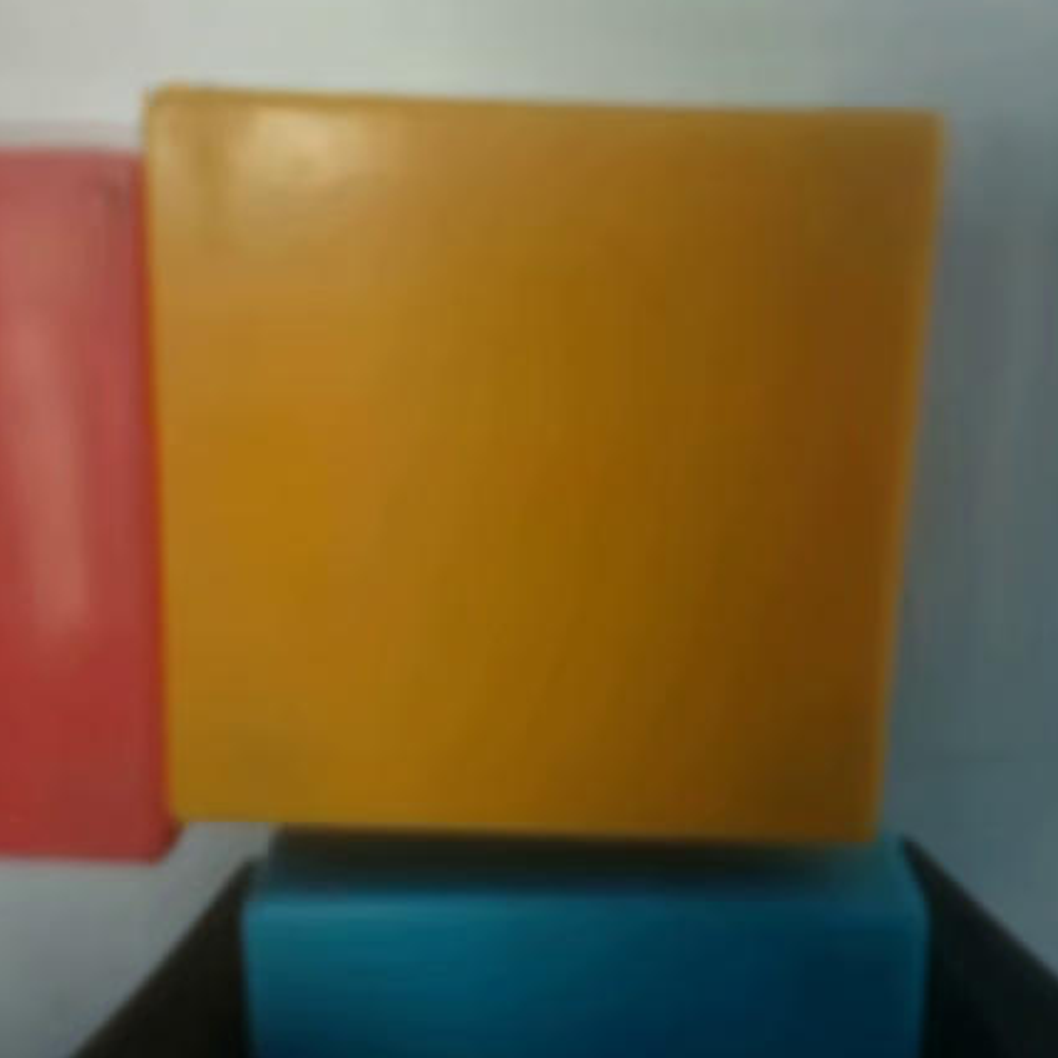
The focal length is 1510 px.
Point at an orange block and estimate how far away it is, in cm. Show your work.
Position in the image: (537, 388)
Opposite edges: (162, 454), (904, 478)
Size in pixels = √((904 - 162)² + (478 - 454)²) = 742 px
Physical size ≈ 4.0 cm
Distance = focal length · physical size / size in pixels = 1510 · 4.0 / 742 = 8.1 cm
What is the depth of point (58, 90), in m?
0.112
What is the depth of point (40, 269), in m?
0.081
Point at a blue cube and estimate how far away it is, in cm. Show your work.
Position in the image: (453, 989)
Opposite edges: (247, 985), (922, 985)
Size in pixels = 922 - 247 = 675 px
Physical size ≈ 4.1 cm
Distance = focal length · physical size / size in pixels = 1510 · 4.1 / 675 = 9.2 cm
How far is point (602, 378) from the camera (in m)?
0.080
